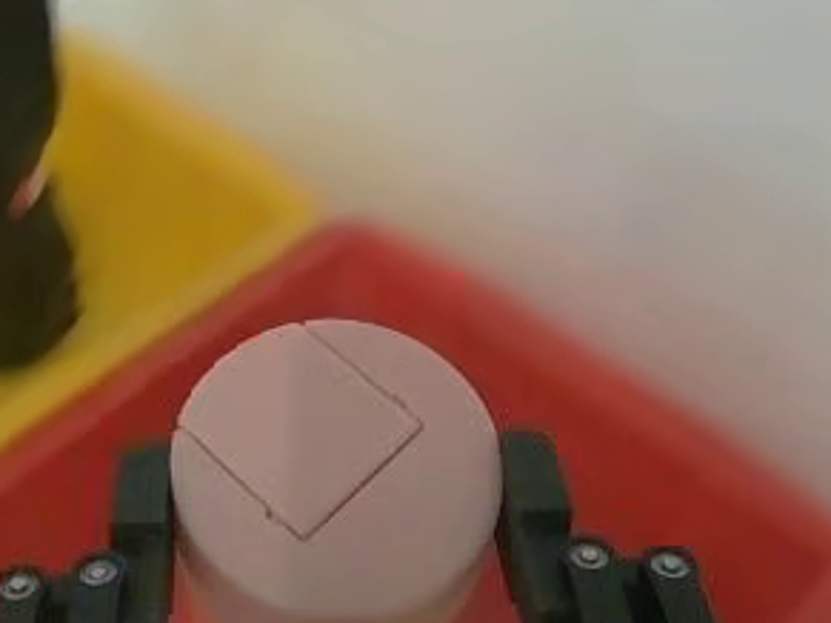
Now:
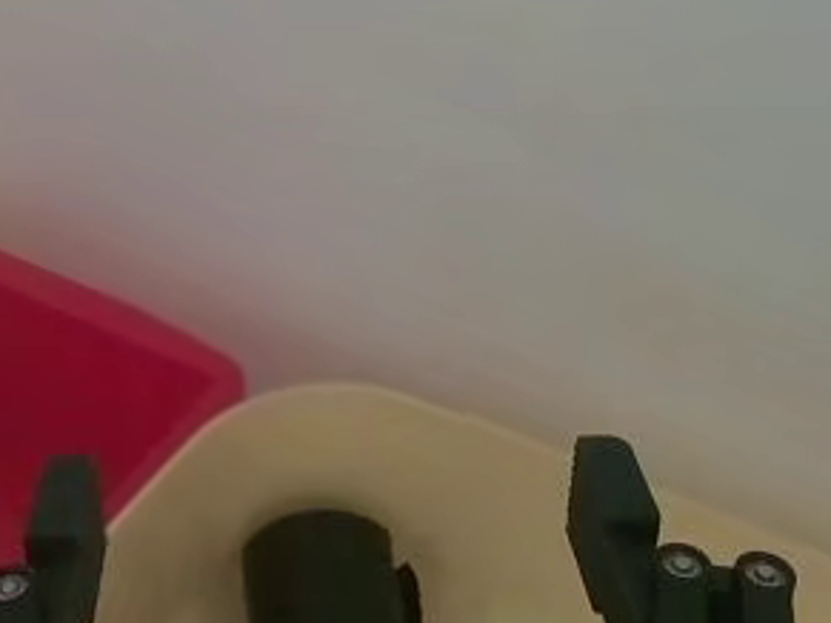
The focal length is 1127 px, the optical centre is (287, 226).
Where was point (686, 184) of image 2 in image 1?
out of view
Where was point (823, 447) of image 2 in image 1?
out of view
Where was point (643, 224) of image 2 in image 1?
out of view
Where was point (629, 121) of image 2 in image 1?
out of view
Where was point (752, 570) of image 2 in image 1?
on the gripper
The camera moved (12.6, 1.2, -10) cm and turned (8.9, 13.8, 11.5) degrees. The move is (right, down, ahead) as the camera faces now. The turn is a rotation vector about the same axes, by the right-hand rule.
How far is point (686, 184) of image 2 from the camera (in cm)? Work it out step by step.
In image 1: out of view, so can't triangulate
Depth by eye ≈ 30.9 cm
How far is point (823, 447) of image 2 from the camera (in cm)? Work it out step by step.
In image 1: out of view, so can't triangulate
Depth by eye ≈ 32.6 cm
